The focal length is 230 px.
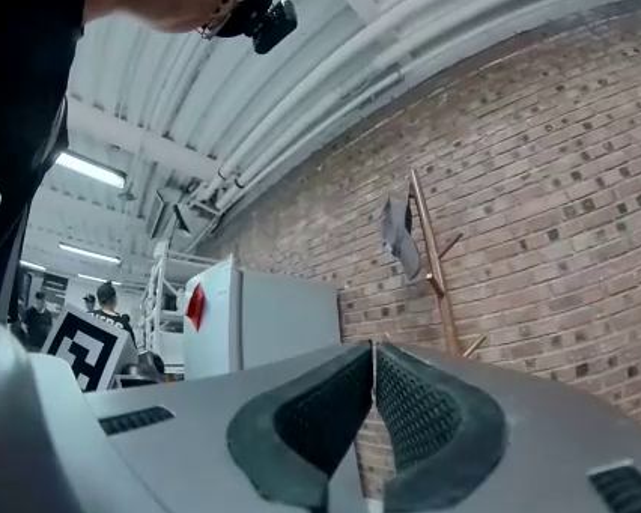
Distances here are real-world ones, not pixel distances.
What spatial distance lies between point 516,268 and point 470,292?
19.0 cm

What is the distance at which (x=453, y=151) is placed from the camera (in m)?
0.826

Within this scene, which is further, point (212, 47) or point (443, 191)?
point (212, 47)

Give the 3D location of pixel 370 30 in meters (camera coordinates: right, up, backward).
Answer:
(0.184, 1.069, -0.758)

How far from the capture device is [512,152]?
2.078 ft

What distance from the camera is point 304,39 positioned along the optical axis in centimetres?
108.8

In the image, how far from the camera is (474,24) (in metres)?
0.622

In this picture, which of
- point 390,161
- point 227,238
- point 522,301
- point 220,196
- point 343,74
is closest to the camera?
point 522,301

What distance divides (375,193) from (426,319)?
669 millimetres

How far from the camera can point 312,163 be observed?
5.253ft

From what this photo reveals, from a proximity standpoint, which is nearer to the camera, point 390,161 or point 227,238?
point 390,161

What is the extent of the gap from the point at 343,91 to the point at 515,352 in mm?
1483

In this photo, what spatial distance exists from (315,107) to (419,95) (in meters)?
0.627

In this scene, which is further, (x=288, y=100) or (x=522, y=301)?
(x=288, y=100)

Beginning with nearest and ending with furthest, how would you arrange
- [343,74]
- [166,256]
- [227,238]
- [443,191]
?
[443,191] → [343,74] → [166,256] → [227,238]

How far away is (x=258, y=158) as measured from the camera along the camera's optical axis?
5.301ft

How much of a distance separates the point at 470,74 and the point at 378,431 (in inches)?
70.28

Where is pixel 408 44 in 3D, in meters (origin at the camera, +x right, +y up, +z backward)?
(0.389, 1.060, -0.788)

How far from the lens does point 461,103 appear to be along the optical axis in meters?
0.819

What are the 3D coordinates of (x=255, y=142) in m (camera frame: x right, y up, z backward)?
(-0.476, 0.768, -1.461)

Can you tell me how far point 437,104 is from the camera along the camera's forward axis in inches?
36.17

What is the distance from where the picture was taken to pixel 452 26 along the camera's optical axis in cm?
64.0

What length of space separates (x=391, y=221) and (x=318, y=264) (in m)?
0.759
